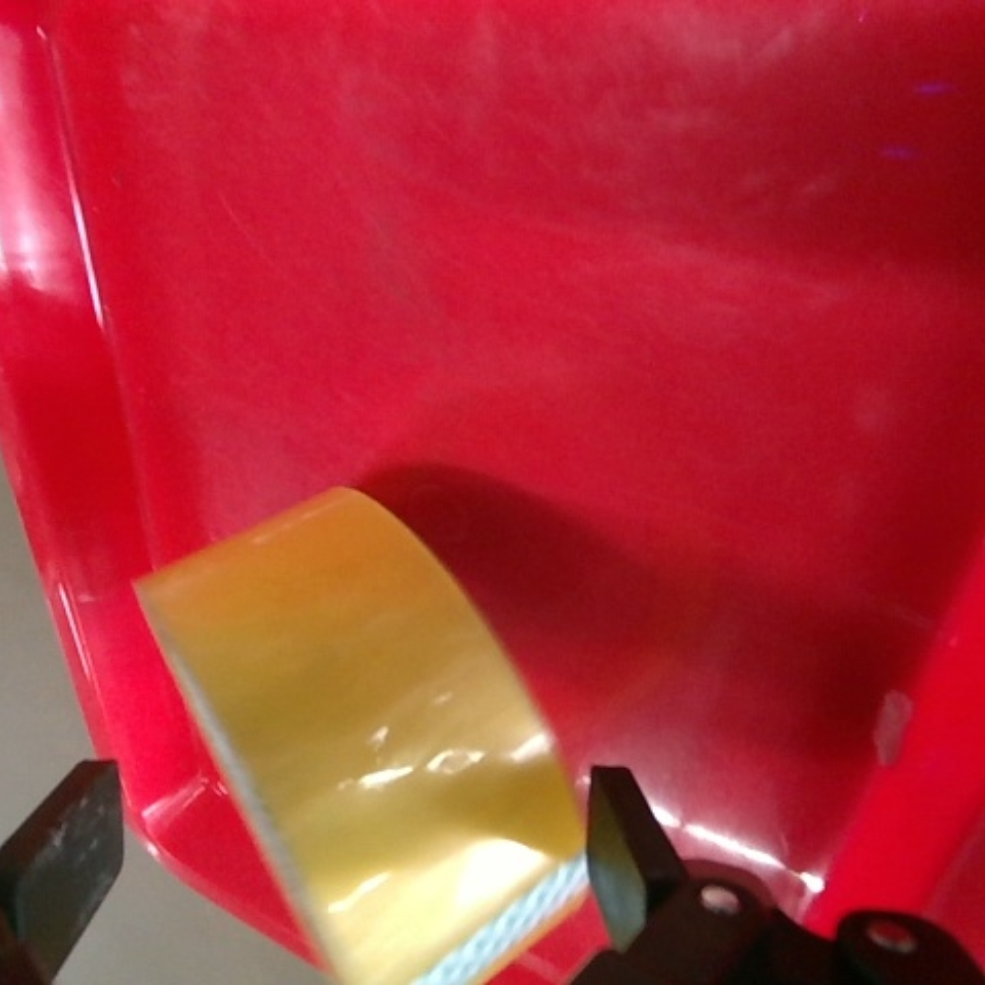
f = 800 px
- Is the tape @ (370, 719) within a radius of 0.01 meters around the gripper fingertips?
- no
